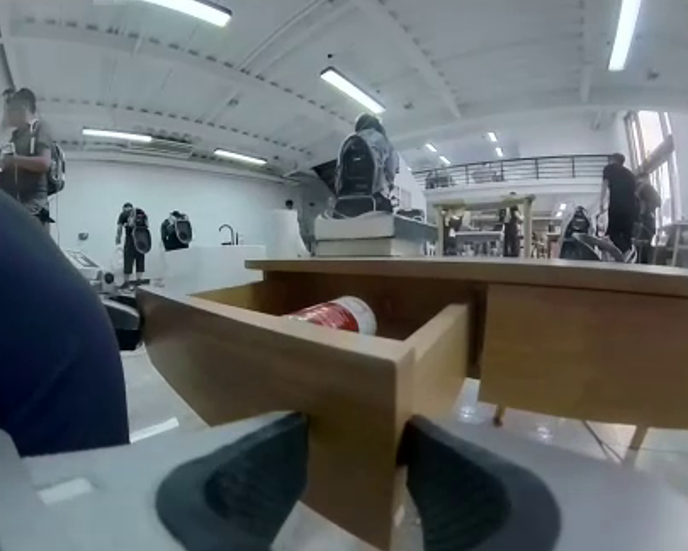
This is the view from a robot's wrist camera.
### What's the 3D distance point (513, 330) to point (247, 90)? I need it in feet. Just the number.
13.5

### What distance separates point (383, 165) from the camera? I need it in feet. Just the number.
5.8

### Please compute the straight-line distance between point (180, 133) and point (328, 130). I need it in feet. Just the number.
9.2

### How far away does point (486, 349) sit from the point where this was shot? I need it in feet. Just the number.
0.7

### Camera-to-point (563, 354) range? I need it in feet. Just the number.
0.5

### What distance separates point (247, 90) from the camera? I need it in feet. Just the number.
9.9

